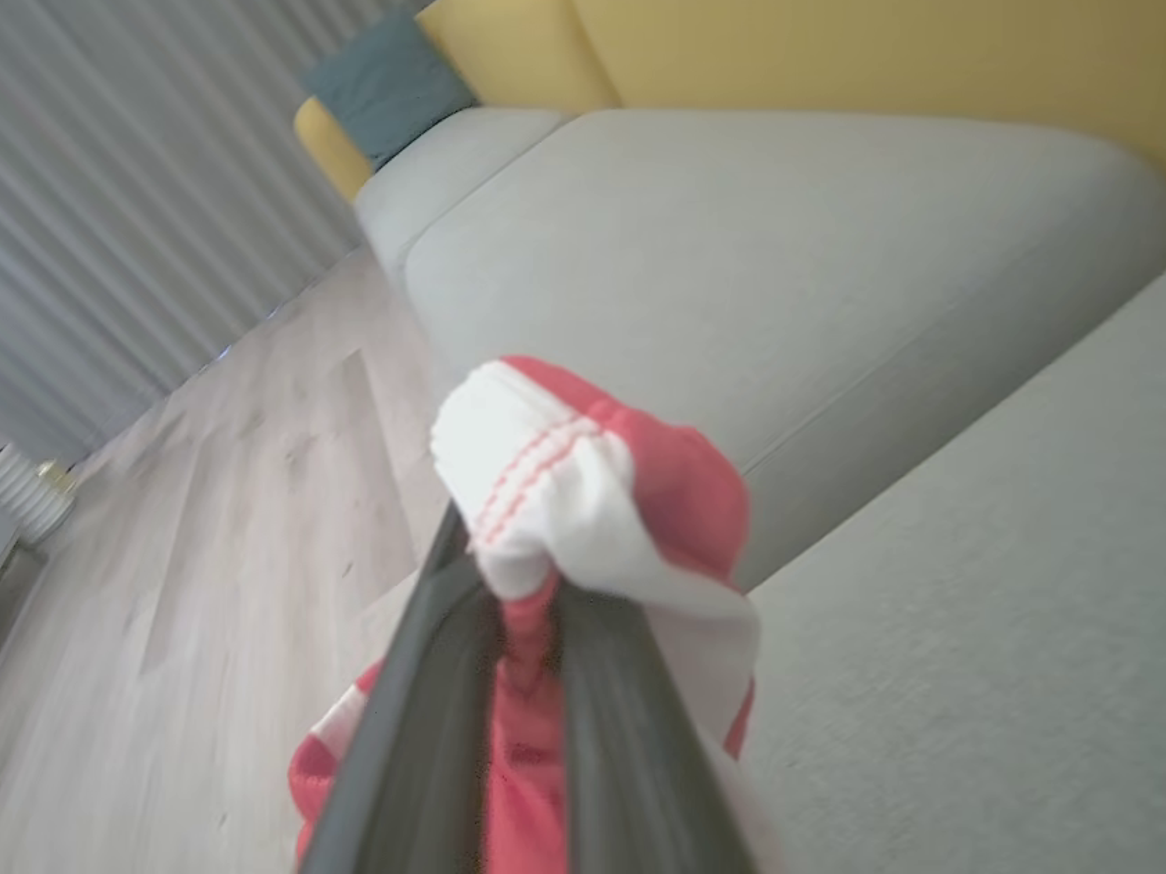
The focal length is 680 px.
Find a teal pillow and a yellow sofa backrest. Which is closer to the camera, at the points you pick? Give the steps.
Teal pillow: at (387, 86), depth ~ 235.2 cm
Yellow sofa backrest: at (1162, 13), depth ~ 46.9 cm
Depths: 46.9 < 235.2
Closer: yellow sofa backrest
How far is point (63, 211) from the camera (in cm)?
301.5
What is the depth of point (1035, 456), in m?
0.334
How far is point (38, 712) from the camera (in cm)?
164.6
